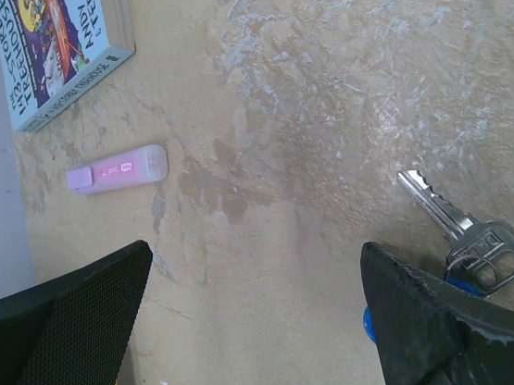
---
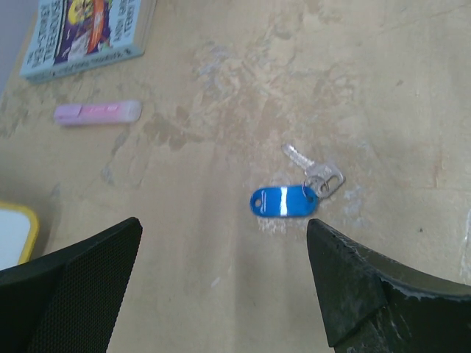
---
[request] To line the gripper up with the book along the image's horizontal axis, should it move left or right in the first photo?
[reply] Left
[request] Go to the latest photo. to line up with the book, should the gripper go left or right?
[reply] Left
